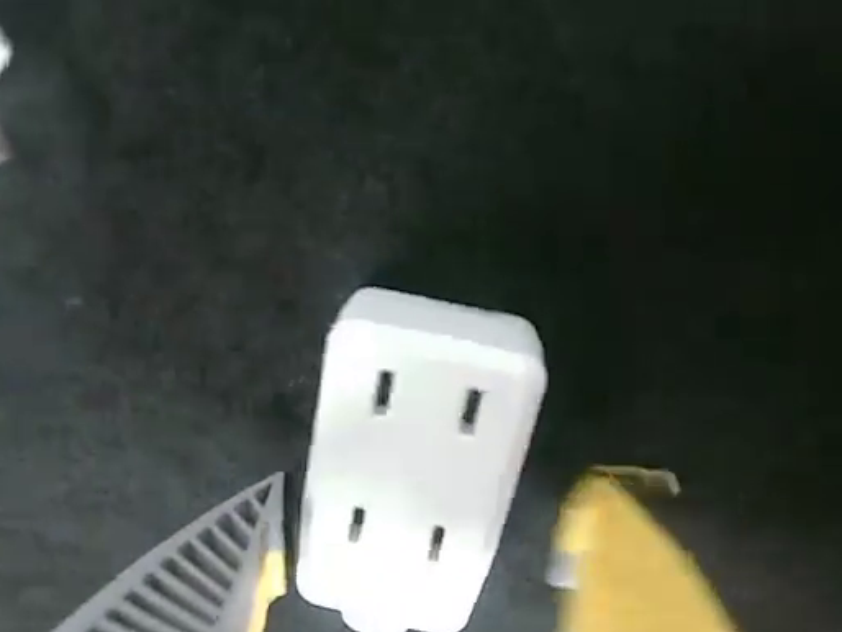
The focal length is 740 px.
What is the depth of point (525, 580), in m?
0.134
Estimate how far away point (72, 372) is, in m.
0.143
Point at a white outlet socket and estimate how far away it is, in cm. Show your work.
Position in the image: (421, 460)
Edge pixels: (299, 526), (490, 564)
Span in the image = √((490 - 299)² + (564 - 526)²) = 195 px
Real span ≈ 3.1 cm
Distance from the camera = focal length × real span / span in the image = 740 × 3.1 / 195 = 11.8 cm
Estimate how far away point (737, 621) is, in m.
0.128
